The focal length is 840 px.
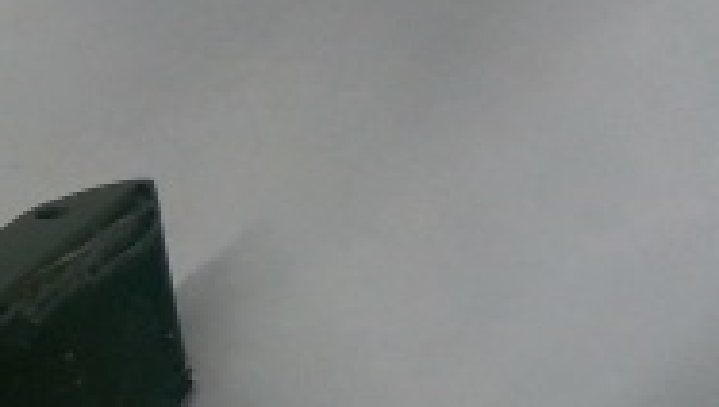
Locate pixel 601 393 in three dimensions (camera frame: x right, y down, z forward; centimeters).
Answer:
(2.8, 2.2, 9.1)

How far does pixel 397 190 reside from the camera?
4.20 inches

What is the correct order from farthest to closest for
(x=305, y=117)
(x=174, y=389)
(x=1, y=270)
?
(x=305, y=117), (x=174, y=389), (x=1, y=270)

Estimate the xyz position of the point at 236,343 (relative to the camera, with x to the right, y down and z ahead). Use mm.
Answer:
(-14, 17, 102)

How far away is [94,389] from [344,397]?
0.030m

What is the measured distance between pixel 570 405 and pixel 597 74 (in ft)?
0.147

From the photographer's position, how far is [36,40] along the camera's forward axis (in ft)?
0.412

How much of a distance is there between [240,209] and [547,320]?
4.1cm

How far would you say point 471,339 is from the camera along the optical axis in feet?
0.318

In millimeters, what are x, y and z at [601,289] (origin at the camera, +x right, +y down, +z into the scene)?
(29, 10, 97)

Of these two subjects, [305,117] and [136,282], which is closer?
[136,282]

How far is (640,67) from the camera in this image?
109mm

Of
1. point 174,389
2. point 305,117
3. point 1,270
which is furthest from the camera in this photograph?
point 305,117

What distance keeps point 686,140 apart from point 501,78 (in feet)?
0.085

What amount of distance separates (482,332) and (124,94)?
0.058 m

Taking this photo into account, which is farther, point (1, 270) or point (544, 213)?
point (544, 213)

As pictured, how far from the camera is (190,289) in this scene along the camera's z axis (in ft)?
0.348

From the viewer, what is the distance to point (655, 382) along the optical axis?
9.1 cm

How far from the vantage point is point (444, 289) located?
0.100m

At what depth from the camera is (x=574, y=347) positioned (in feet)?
0.309

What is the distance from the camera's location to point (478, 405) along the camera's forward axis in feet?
0.306

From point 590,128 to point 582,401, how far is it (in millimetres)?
36
